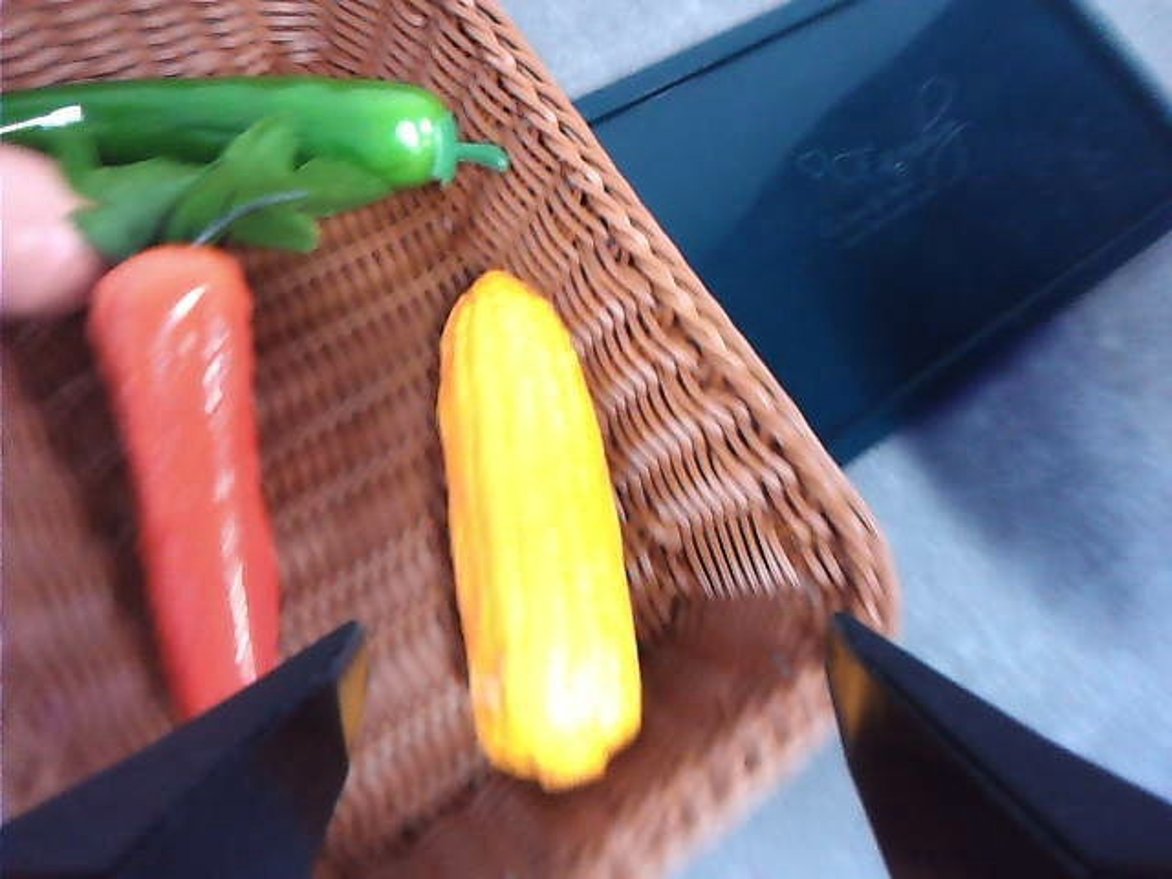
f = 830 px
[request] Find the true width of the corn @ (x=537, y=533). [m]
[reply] Looks like 0.046 m.
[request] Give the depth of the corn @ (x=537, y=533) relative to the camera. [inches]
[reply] 8.3 in.
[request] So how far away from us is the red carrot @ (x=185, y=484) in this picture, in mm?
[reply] I'd say 211 mm.
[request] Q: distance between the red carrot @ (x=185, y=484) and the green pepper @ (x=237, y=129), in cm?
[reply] Just about 10.2 cm.
